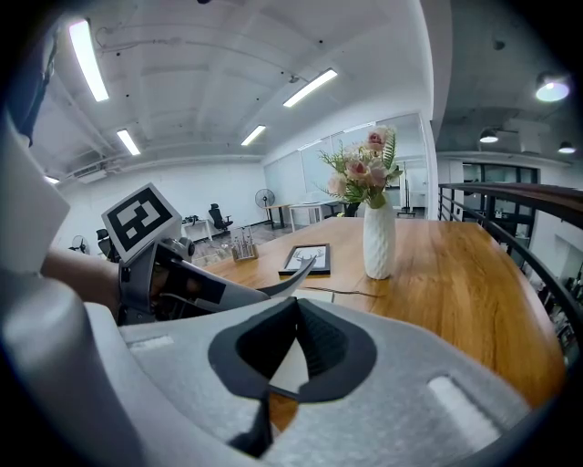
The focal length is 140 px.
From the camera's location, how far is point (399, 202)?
12.120 ft

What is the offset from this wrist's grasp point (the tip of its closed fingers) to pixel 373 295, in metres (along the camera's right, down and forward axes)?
(0.177, 0.087, 0.150)

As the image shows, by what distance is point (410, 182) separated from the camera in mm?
3028

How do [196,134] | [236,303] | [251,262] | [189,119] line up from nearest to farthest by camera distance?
[236,303], [251,262], [189,119], [196,134]

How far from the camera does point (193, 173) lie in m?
3.898

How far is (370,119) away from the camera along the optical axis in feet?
7.436

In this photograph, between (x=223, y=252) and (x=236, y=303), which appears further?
(x=223, y=252)

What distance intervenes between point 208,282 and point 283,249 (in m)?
0.504

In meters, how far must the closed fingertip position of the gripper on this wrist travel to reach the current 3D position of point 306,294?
0.220

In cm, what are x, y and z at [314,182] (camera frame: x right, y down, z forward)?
(58.3, -134.6, 378.5)

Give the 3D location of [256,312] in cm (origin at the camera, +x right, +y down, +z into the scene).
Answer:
(-2.4, 5.2, 7.8)

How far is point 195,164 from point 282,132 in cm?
322.9

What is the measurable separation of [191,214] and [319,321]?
518.2cm

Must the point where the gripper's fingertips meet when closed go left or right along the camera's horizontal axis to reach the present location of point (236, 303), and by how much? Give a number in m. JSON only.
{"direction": "left", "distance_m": 0.049}

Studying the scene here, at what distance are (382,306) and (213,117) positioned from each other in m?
4.796

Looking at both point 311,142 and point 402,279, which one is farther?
point 311,142

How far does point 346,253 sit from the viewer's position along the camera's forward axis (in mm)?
468

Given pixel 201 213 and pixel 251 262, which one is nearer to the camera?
pixel 251 262

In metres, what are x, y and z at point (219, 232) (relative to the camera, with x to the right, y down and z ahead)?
(-2.680, 0.078, 4.534)

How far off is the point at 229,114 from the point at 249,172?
242.2cm

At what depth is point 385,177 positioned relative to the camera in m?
0.208

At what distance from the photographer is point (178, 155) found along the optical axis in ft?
11.024

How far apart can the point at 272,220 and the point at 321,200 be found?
2.192m

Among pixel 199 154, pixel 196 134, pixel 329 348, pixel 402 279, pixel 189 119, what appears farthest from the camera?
pixel 199 154

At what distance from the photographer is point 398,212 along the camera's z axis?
3693 mm

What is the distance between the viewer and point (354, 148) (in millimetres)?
225

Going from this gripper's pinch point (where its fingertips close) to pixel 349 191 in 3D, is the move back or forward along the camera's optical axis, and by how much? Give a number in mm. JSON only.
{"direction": "forward", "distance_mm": 134}
